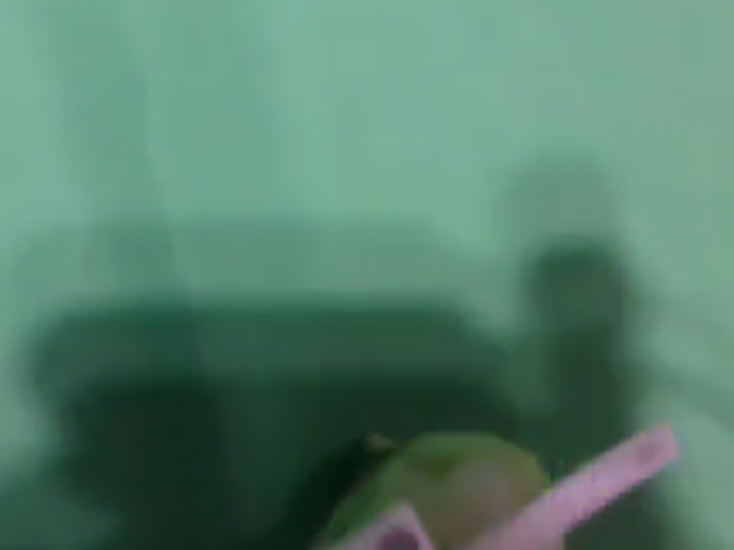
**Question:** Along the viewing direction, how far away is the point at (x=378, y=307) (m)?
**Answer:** 0.357 meters

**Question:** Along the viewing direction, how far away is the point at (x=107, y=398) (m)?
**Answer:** 0.341 meters

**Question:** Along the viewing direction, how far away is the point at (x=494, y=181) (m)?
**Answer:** 0.362 meters

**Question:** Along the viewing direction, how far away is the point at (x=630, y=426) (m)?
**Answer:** 0.376 meters

